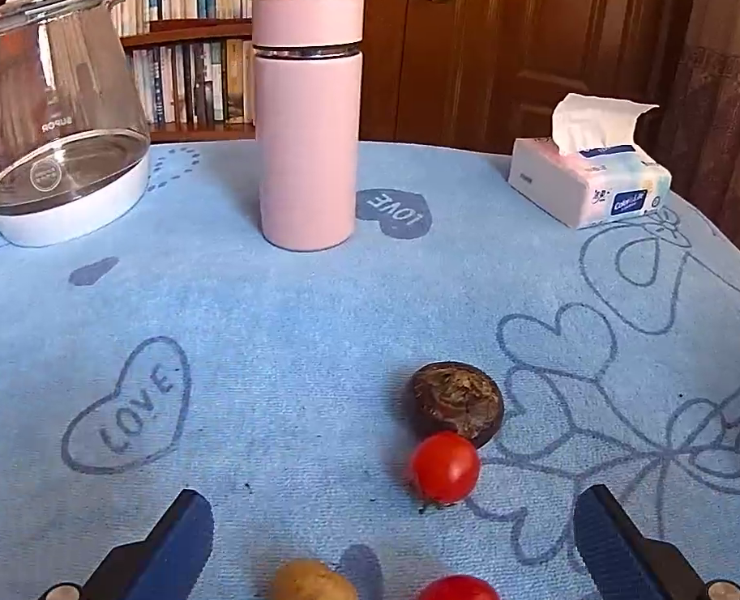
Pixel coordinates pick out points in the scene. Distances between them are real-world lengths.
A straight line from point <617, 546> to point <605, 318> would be 0.22 meters long.
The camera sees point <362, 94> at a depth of 1.23 meters.
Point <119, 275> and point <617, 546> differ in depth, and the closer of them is point <617, 546>.
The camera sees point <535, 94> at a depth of 1.13 meters.
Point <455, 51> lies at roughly 1.12 meters from the camera.
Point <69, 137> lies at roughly 0.30 meters from the camera.
